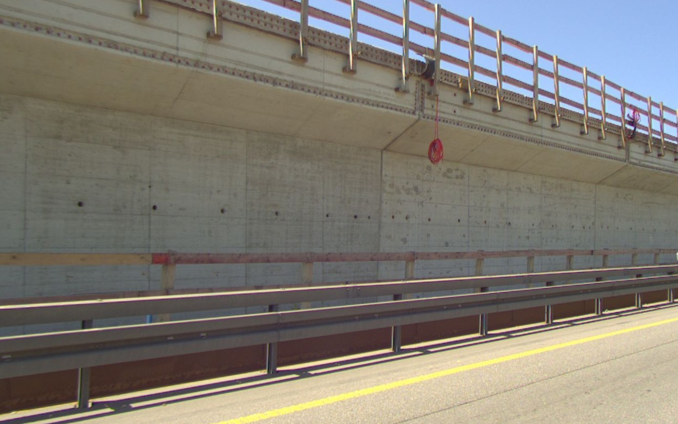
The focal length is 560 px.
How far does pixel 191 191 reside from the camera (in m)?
9.39

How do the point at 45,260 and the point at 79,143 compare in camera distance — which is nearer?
the point at 45,260

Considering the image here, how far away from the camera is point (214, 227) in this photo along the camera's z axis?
964 cm

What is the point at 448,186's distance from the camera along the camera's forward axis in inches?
537

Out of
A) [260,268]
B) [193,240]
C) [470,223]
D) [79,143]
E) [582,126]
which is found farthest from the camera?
[582,126]

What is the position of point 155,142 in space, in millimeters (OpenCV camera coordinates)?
(-2937, -1072, 9041)

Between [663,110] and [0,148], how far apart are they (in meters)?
20.1

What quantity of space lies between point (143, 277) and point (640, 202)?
61.2ft

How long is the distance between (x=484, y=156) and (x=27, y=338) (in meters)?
10.8

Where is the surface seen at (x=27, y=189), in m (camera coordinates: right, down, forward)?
(-4.34, -0.29, 7.86)

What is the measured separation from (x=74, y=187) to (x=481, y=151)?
369 inches

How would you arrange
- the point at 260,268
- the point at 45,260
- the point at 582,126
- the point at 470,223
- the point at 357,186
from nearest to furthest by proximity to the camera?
the point at 45,260, the point at 260,268, the point at 357,186, the point at 470,223, the point at 582,126

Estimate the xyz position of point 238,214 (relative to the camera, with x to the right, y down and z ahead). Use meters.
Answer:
(-1.79, 0.06, 9.92)

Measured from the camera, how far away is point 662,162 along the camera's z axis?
64.1 ft

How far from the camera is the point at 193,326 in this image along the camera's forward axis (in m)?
9.30

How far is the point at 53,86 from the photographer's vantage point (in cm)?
789

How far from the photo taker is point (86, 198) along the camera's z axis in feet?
27.4

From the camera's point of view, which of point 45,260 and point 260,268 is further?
point 260,268

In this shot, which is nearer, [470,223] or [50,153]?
[50,153]

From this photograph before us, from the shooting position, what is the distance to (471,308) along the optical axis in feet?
26.3

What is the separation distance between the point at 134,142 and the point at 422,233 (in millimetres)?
6814

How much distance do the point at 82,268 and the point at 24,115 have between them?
2207 millimetres

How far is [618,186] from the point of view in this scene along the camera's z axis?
1949 centimetres
